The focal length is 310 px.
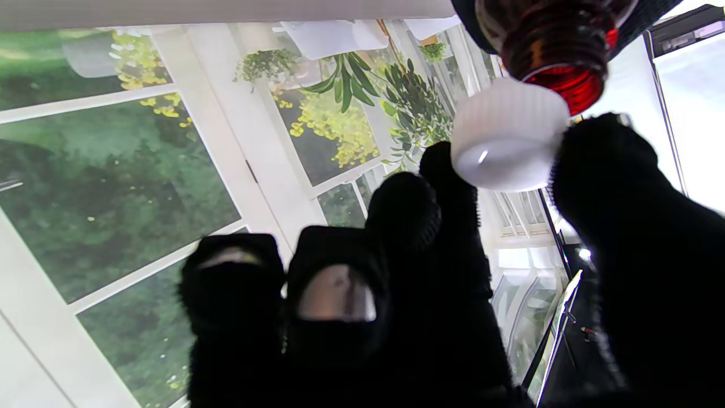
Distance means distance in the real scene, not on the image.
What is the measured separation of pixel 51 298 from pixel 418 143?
2.314 feet

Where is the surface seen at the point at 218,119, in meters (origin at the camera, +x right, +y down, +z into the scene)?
(-0.225, -0.122, 0.459)

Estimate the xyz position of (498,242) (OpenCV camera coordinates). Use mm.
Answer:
(420, 135, 1019)

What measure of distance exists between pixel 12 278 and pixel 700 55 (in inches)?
173.26

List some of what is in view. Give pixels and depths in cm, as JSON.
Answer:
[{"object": "cap", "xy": [507, 136], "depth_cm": 8.1}]

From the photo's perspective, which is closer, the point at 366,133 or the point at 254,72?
the point at 254,72

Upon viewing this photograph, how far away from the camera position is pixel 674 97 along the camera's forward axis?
9.607 feet

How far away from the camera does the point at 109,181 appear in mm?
365

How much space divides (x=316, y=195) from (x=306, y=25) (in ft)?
1.066

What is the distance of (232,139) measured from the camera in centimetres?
47.0

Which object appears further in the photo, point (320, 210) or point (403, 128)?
point (403, 128)

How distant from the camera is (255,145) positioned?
19.38 inches

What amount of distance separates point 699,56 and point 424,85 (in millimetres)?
3543

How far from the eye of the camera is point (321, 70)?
0.595m

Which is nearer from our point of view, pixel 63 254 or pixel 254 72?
pixel 63 254

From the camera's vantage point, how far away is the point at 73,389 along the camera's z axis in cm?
32.8

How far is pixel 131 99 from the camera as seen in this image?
1.275 ft

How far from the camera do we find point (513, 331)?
1.052 m
